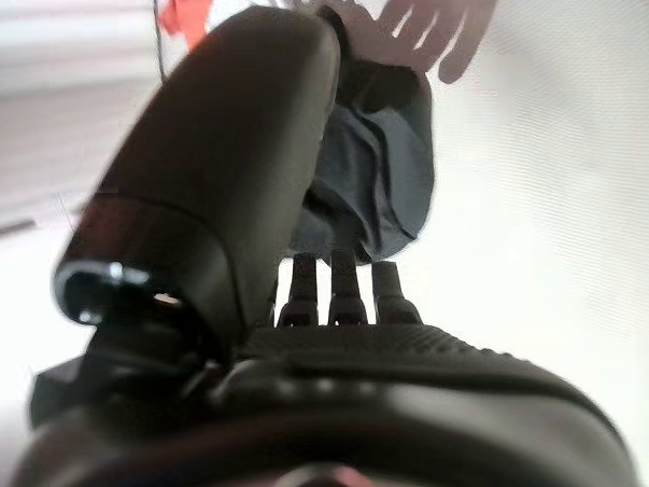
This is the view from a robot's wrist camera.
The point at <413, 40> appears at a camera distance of 31 cm.
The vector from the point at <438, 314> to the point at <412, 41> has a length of 26 cm.
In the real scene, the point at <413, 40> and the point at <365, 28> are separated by 5 cm, point to point.
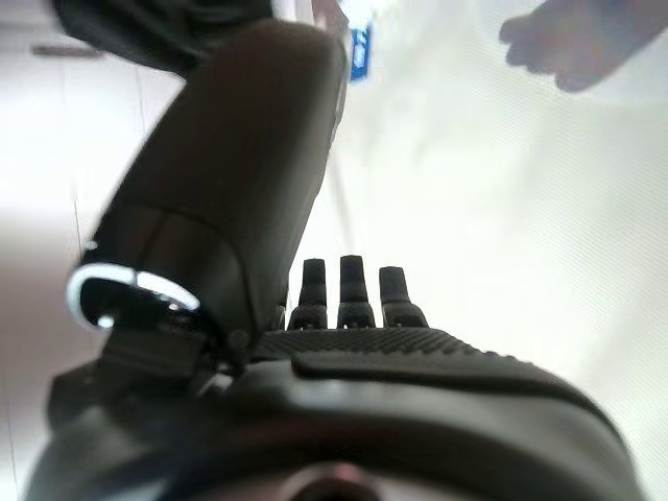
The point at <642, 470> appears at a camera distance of 24 cm.
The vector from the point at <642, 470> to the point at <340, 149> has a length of 51 cm.
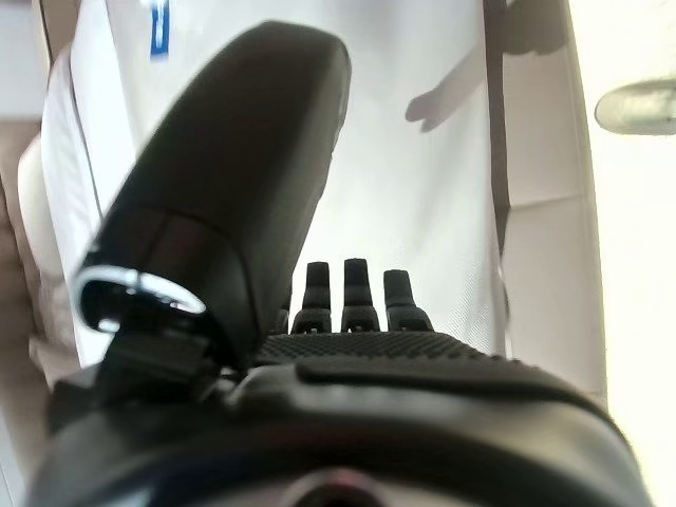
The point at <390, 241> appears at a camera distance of 32 cm.
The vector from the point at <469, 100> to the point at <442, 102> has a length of 3 cm.
